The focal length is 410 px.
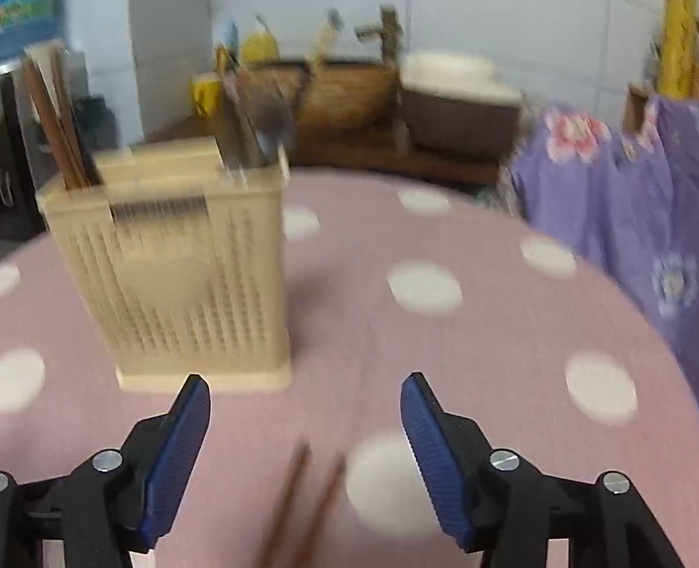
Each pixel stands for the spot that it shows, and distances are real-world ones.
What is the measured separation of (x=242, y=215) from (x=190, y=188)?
0.096 ft

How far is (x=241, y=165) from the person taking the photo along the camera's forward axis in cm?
20.8

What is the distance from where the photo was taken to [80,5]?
2.098 feet

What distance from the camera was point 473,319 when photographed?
1.140 ft

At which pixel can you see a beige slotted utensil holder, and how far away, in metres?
[172,274], 0.209 metres

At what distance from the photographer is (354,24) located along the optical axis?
971 millimetres

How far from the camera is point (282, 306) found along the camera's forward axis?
9.60 inches

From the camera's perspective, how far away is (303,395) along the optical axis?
274 mm

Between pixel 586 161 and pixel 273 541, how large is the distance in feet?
2.414

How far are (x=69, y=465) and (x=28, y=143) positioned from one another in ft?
2.545

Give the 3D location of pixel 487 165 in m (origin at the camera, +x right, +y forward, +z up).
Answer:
(0.260, 0.702, 0.216)

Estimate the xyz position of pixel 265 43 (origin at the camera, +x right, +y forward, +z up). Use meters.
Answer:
(-0.220, 0.981, 0.677)

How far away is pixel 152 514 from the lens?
0.061m

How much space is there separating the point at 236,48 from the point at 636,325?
1.178 metres

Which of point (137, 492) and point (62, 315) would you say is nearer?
point (137, 492)

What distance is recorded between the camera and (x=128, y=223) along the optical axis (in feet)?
0.611

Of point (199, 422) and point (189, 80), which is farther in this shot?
point (189, 80)

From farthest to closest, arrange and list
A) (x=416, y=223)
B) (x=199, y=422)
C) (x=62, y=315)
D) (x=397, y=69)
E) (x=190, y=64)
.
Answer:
(x=190, y=64), (x=397, y=69), (x=416, y=223), (x=62, y=315), (x=199, y=422)
